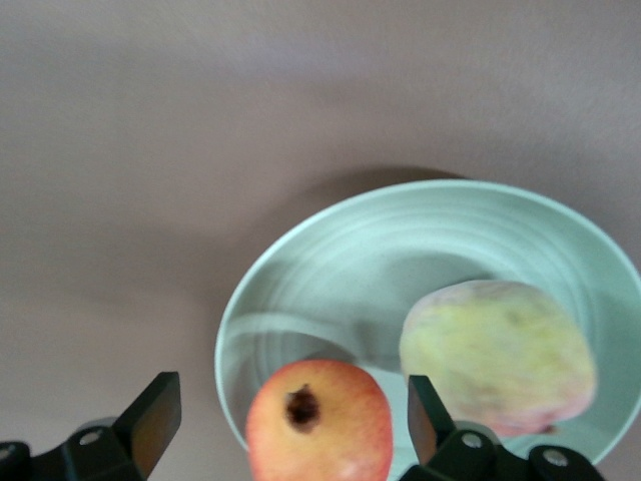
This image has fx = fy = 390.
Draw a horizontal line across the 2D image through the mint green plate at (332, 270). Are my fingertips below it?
yes
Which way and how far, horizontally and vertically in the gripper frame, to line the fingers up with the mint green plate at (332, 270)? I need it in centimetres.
right by 1.6 centimetres, up by 4.1 centimetres
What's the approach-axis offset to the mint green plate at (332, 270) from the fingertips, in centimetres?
4.2 centimetres
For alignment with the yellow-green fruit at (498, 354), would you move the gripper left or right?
right
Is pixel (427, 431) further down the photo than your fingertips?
yes
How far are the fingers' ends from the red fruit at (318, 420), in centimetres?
1.8 centimetres
